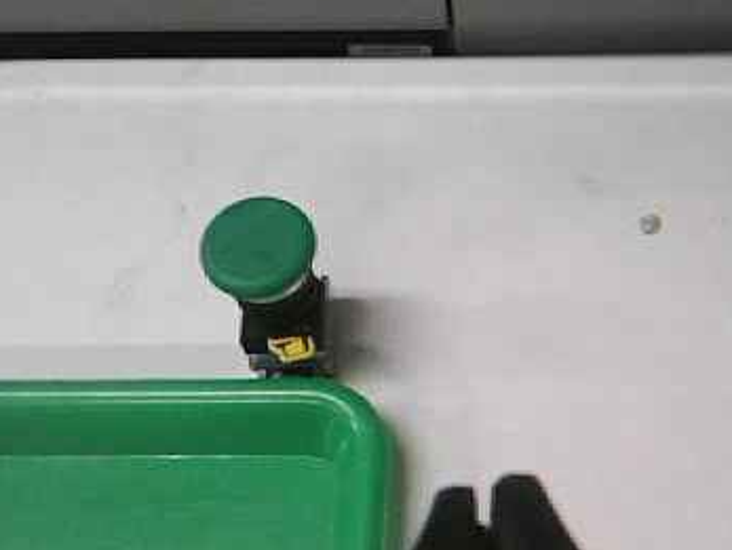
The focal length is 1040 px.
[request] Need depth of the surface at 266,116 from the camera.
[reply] approx. 479 millimeters
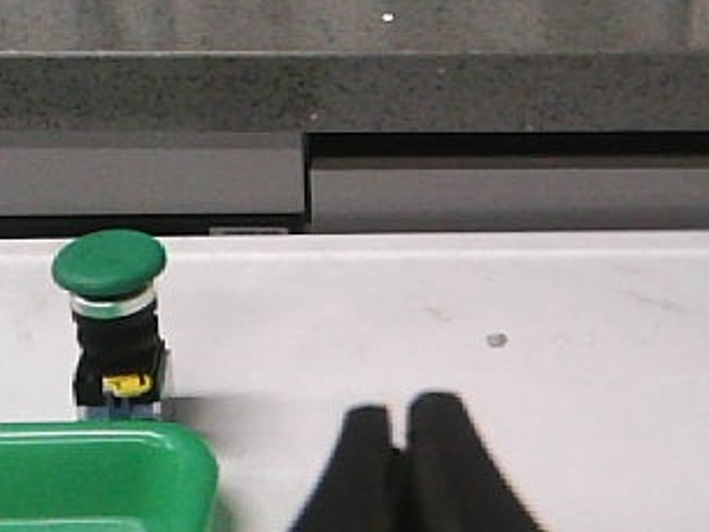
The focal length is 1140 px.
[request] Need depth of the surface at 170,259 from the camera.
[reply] approx. 553 millimeters
